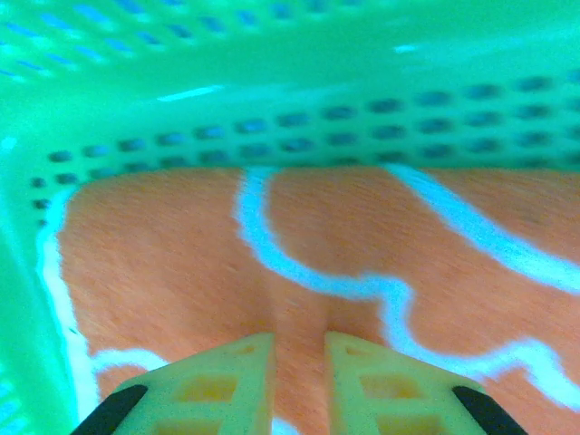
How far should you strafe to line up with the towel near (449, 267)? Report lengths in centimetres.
3.6 centimetres right
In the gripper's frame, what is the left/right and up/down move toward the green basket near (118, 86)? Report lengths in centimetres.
4.9 centimetres left, 6.3 centimetres up
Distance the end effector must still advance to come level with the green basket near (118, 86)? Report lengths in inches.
approx. 1.2 inches
